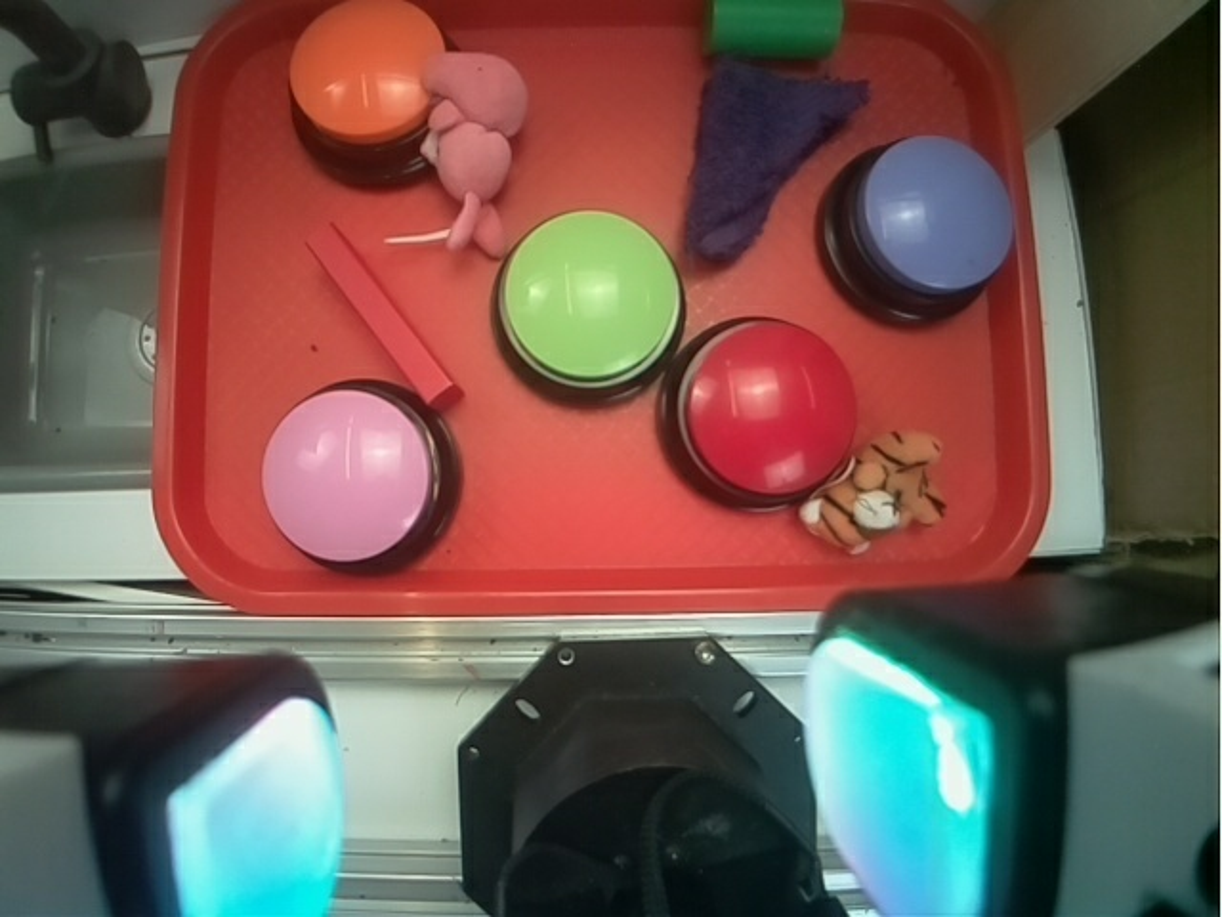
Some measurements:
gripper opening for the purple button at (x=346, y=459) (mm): 71
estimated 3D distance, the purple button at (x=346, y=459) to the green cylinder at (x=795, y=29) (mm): 286
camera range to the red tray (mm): 293
